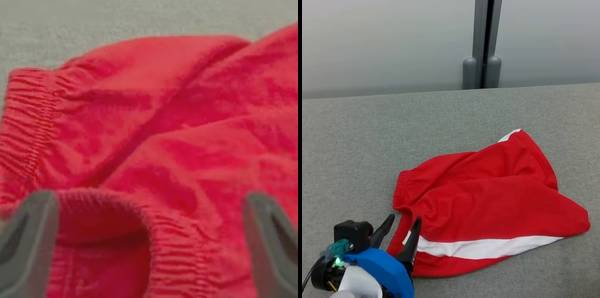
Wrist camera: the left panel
Depth comparison between the elastic waistband located at [165, 246] and the surface at [113, 49]: which is farther?

surface at [113, 49]

Depth comparison between the surface at [3, 210] and the surface at [291, 162]: which is farther?

surface at [291, 162]

Depth comparison between the surface at [207, 22] and the surface at [287, 76]: which is farther?

surface at [207, 22]

Depth comparison between the surface at [156, 132] and the surface at [24, 254]: which is farther?

surface at [156, 132]

What's the spatial distance between the surface at [287, 76] and the surface at [3, 210] (mm)? Roughly is fine. Number only.

156

What's the 3D distance the elastic waistband located at [165, 246] to the surface at [24, 254] (mm)? Roughly is fine. Number only.

66

